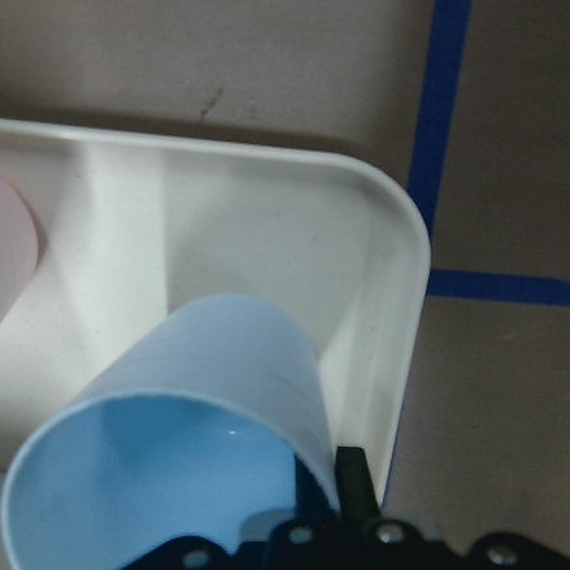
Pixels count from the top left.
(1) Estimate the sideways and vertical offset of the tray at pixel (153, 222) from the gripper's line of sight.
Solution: Left: 5.7 centimetres, up: 6.6 centimetres
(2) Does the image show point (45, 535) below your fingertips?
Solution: Yes
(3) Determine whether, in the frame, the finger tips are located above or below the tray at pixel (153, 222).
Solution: Below
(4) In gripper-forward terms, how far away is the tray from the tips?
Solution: 4.6 centimetres
